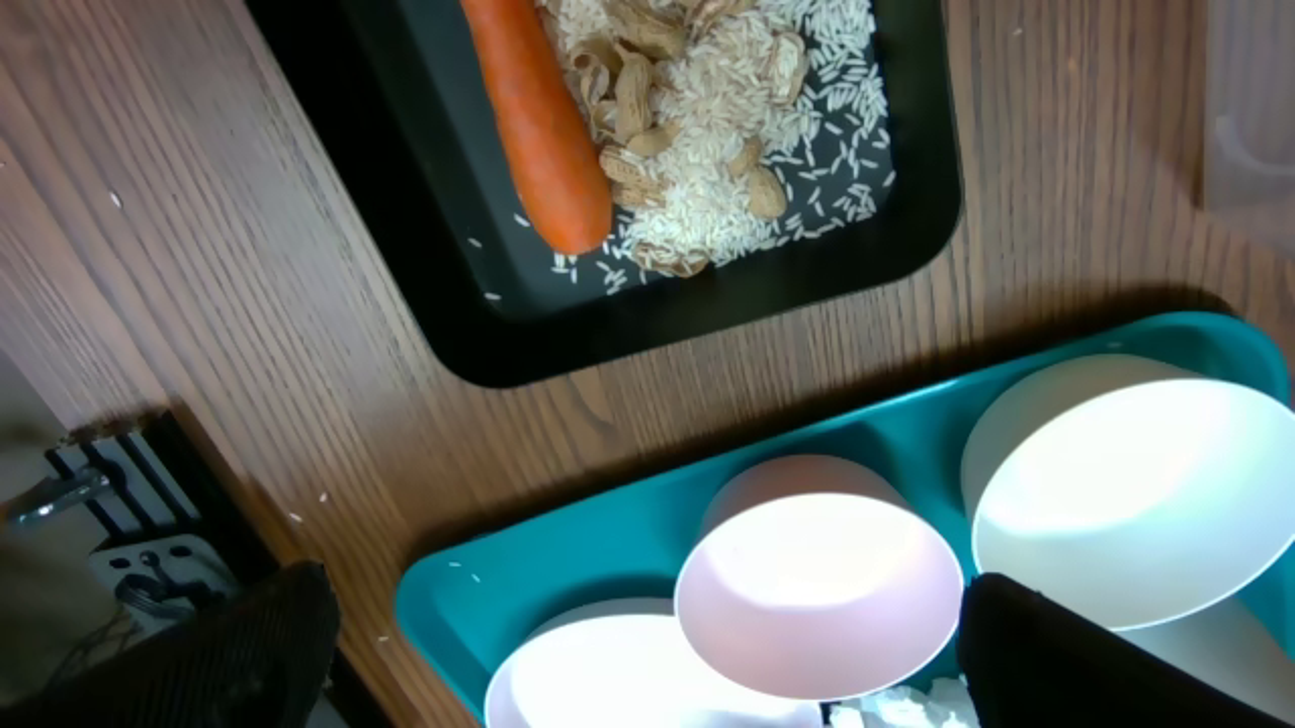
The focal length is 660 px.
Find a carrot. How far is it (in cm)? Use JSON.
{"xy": [563, 191], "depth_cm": 22.1}
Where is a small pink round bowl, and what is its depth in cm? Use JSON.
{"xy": [820, 579], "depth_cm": 32.3}
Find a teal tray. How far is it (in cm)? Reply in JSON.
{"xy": [599, 549], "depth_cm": 32.9}
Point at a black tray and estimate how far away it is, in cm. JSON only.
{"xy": [375, 53], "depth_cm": 22.7}
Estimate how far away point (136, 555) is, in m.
0.317
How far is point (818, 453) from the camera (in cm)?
29.0
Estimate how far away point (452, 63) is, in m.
0.228
